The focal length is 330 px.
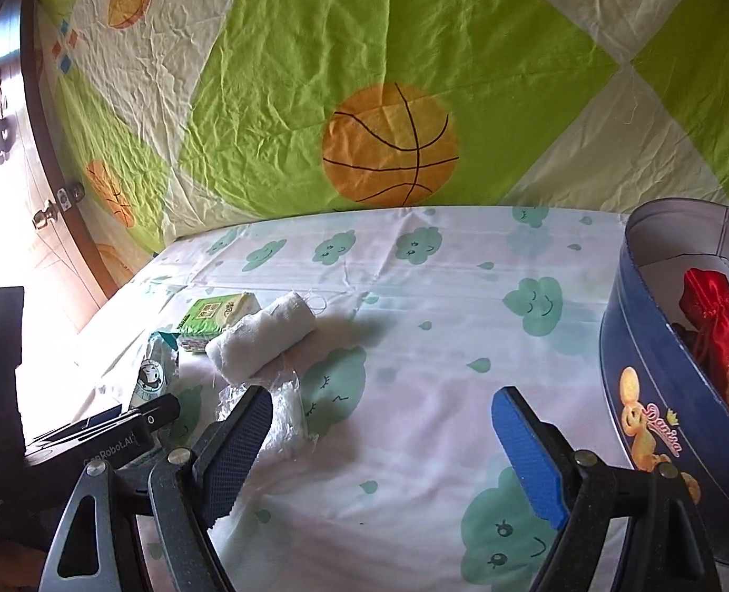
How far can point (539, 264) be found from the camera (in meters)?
0.241

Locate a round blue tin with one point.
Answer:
(662, 414)

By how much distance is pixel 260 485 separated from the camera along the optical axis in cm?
14.6

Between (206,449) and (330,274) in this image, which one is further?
(330,274)

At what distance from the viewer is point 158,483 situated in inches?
2.29

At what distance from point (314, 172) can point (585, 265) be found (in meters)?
0.298

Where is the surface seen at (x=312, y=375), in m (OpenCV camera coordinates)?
(-0.034, 0.052, 0.204)

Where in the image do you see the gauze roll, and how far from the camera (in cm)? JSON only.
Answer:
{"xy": [262, 343], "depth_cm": 20.6}

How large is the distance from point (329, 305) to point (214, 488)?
7.81 inches

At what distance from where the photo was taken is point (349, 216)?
38.7 cm

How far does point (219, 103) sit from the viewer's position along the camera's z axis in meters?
0.312

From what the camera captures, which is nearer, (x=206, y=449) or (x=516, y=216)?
(x=206, y=449)

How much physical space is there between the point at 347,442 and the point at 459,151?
0.921 feet

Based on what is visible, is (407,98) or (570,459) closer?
(570,459)

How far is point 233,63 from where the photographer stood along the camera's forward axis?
27.2cm

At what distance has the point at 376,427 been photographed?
164 mm

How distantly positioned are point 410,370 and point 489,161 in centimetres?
23.4

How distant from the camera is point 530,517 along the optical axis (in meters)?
0.103

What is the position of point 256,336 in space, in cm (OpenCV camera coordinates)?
(-7.2, 2.6, 20.6)
